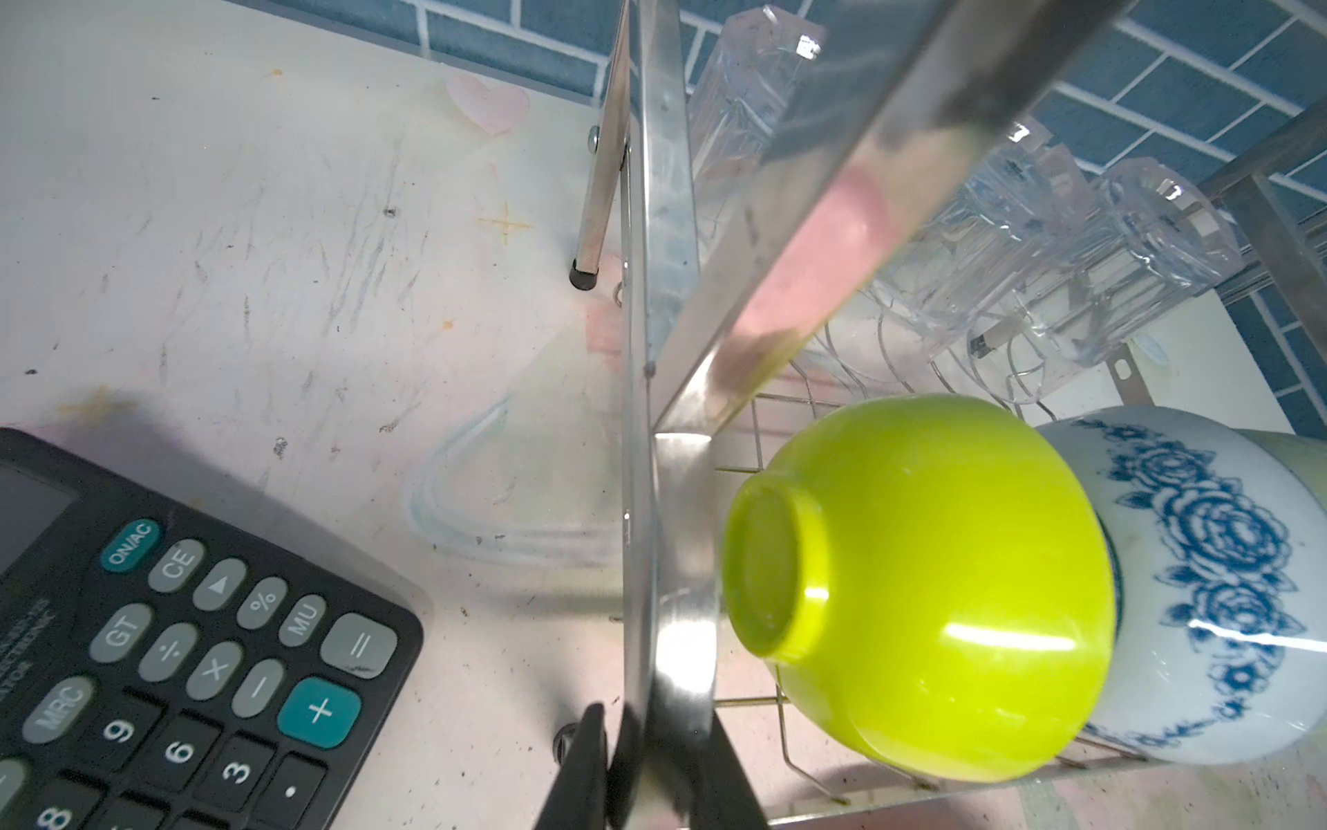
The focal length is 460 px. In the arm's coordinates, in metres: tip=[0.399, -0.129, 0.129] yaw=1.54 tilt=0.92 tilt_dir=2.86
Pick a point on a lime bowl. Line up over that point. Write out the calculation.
Lime bowl: pixel (934, 588)
Spot straight below the gripper: (642, 724)
Offset right in the picture ≈ 0.061 m
Offset up in the picture ≈ 0.024 m
Picture right, in the arm's axes = (cos(yaw), sin(yaw)) = (cos(1.54), sin(1.54)) = (0.031, 1.000)
Picture up, in the arm's axes = (-sin(yaw), cos(yaw)) = (-1.000, 0.031)
Move = offset right × picture right + offset up × picture up = 0.061 × (0.031, 1.000) + 0.024 × (-1.000, 0.031) = (-0.022, 0.062) m
Goal = tip + move = (0.399, -0.129) + (-0.022, 0.062) = (0.377, -0.067) m
Distance to move = √((-0.022)² + 0.062²) = 0.066 m
Lined up before the move (within 0.02 m)? 0.066 ≥ 0.02, so no
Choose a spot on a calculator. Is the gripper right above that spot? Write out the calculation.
Calculator: pixel (180, 647)
Spot straight below the gripper: (642, 724)
Offset right in the picture ≈ -0.126 m
Offset up in the picture ≈ 0.018 m
Picture right, in the arm's axes = (cos(yaw), sin(yaw)) = (cos(1.54), sin(1.54)) = (0.031, 1.000)
Picture up, in the arm's axes = (-sin(yaw), cos(yaw)) = (-1.000, 0.031)
Move = offset right × picture right + offset up × picture up = -0.126 × (0.031, 1.000) + 0.018 × (-1.000, 0.031) = (-0.022, -0.125) m
Goal = tip + move = (0.399, -0.129) + (-0.022, -0.125) = (0.377, -0.254) m
Distance to move = √((-0.022)² + (-0.125)²) = 0.127 m
Lined up (within 0.02 m)? 0.127 ≥ 0.02, so no
